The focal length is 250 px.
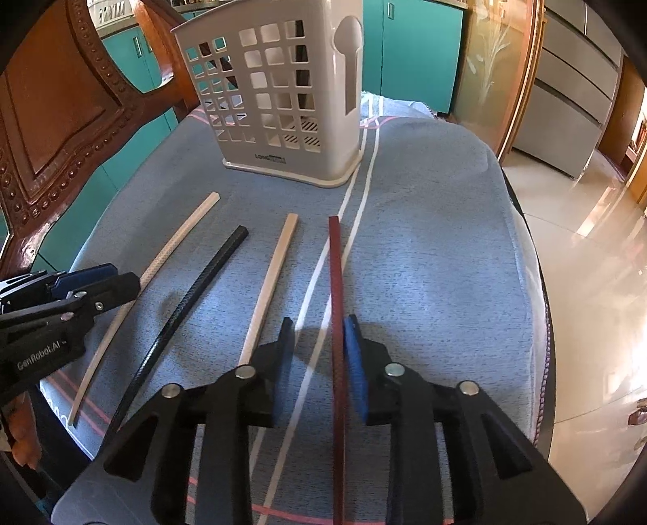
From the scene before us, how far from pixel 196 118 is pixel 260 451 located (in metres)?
0.35

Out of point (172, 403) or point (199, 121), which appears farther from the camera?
point (199, 121)

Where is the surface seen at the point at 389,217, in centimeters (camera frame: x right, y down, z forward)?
(4.8, -3.1, 16.6)

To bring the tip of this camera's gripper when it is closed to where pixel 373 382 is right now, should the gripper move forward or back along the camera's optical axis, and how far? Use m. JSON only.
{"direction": "back", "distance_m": 0.054}

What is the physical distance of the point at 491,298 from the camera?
123 millimetres

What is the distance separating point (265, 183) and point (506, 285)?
0.659 ft

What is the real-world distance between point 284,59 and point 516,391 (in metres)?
0.23

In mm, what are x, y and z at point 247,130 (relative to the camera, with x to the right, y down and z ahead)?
(-60, -111, 181)

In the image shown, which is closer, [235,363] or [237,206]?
[235,363]

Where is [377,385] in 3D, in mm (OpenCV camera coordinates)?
(19, 40, 74)

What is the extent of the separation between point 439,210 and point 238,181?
0.17 meters

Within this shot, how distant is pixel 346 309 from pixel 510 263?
0.384 feet

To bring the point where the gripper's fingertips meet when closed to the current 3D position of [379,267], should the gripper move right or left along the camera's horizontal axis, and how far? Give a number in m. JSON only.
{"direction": "right", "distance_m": 0.035}

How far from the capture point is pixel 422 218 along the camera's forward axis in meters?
0.16

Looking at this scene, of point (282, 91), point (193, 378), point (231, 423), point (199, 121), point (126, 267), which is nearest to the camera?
point (231, 423)

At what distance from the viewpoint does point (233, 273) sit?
6.03 inches

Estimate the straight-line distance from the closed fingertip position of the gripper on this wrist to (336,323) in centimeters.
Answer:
0.9

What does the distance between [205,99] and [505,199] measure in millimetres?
270

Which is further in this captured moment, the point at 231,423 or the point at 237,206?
the point at 237,206

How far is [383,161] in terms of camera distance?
0.20 meters

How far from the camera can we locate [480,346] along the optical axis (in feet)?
0.36

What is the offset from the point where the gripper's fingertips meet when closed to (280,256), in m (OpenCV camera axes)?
(-0.026, -0.040, 0.026)

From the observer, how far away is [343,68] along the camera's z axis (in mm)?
122

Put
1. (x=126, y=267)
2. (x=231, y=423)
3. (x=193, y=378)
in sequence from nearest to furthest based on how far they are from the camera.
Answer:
1. (x=231, y=423)
2. (x=193, y=378)
3. (x=126, y=267)

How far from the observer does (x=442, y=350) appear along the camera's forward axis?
0.371 feet

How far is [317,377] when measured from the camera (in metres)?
0.11

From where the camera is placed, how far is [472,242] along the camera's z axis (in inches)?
5.75
